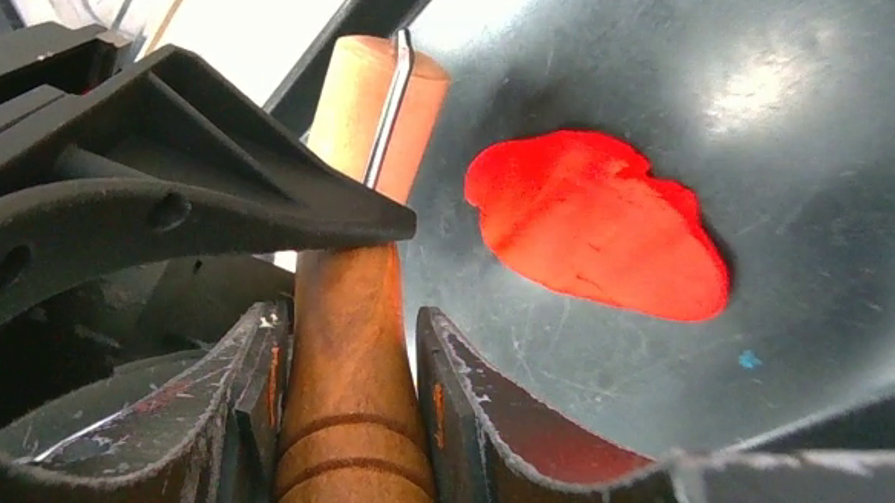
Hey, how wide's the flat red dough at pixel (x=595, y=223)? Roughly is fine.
2 inches

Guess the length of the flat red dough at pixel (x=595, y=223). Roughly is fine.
4 inches

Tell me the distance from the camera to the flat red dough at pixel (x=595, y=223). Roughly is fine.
10 inches

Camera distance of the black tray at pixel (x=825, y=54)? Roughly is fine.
8 inches

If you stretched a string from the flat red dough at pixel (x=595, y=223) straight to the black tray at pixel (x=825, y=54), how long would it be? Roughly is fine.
3 inches

